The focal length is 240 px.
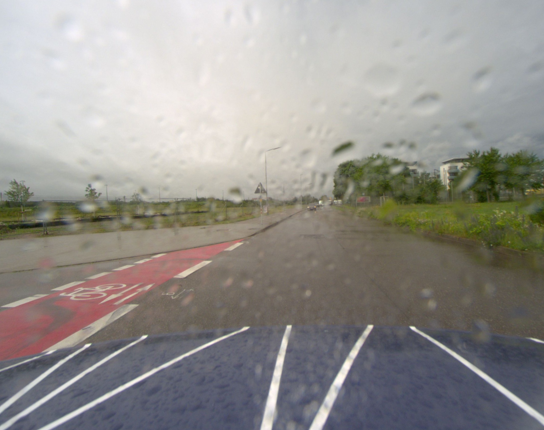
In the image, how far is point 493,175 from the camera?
3500 cm

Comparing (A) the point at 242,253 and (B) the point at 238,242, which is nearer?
(A) the point at 242,253

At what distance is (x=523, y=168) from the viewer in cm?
4101

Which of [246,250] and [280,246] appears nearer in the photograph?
[246,250]

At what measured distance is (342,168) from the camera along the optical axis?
69.8 m

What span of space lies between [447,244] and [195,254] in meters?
9.22

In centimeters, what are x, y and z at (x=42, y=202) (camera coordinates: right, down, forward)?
(-1287, -76, 1469)

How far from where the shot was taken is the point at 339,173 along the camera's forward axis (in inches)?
2766

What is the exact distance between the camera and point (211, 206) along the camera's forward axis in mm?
20161

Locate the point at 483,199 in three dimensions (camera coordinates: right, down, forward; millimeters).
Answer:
(39712, -2945, 41895)

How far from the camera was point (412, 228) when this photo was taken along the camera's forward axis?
1160 centimetres

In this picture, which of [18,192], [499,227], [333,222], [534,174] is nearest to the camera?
[499,227]

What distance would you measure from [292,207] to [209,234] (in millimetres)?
65769

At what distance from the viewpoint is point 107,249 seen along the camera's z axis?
9.92 meters

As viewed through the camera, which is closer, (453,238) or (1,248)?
(453,238)

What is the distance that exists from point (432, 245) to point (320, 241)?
4964mm

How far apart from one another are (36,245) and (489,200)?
52.6m

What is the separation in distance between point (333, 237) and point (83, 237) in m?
13.7

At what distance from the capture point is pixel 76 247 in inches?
440

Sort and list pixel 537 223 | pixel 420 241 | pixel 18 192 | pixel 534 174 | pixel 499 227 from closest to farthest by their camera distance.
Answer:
pixel 499 227 → pixel 537 223 → pixel 420 241 → pixel 18 192 → pixel 534 174

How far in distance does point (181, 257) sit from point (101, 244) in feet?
18.0

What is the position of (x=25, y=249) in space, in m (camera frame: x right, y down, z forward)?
(-10.58, 1.44, 11.40)

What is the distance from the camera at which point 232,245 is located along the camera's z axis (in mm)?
9739
